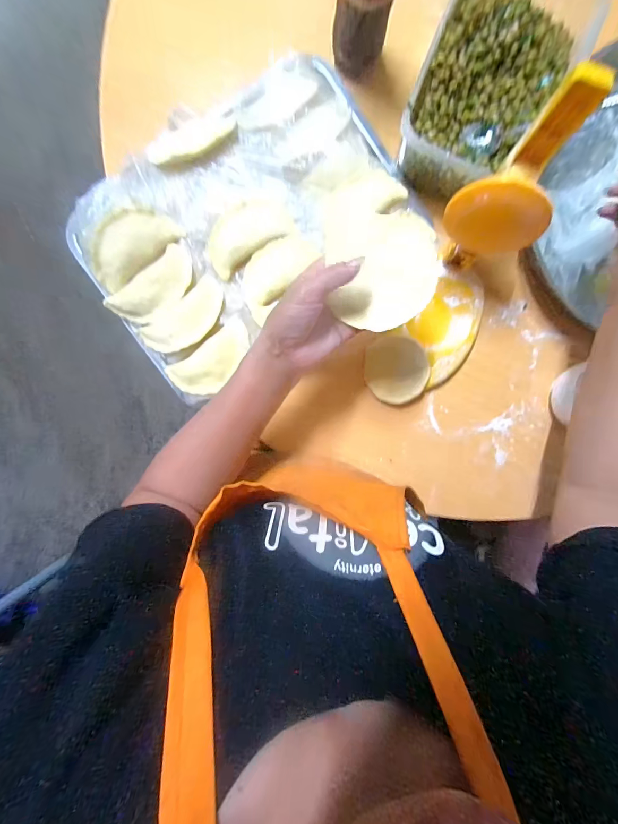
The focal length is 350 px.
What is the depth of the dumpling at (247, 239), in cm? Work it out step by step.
Edges: (210, 262), (283, 205)
Physical span ≈ 10.9 cm
Apparent span = √((283 - 210)² + (262 - 205)²) = 93 px
Depth = focal length × physical span / apparent span = 350 × 10.9 / 93 = 41.0 cm
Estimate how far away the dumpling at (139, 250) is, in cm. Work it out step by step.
Edges: (97, 279), (171, 219)
Physical span ≈ 10.9 cm
Apparent span = √((171 - 97)² + (279 - 219)²) = 95 px
Depth = focal length × physical span / apparent span = 350 × 10.9 / 95 = 40.2 cm
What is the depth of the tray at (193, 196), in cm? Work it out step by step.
Edges: (121, 321), (373, 129)
Physical span ≈ 37.7 cm
Apparent span = √((373 - 121)² + (321 - 129)²) = 317 px
Depth = focal length × physical span / apparent span = 350 × 37.7 / 317 = 41.6 cm
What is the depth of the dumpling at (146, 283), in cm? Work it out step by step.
Edges: (114, 313), (188, 250)
Physical span ≈ 11.4 cm
Apparent span = √((188 - 114)² + (313 - 250)²) = 97 px
Depth = focal length × physical span / apparent span = 350 × 11.4 / 97 = 41.1 cm
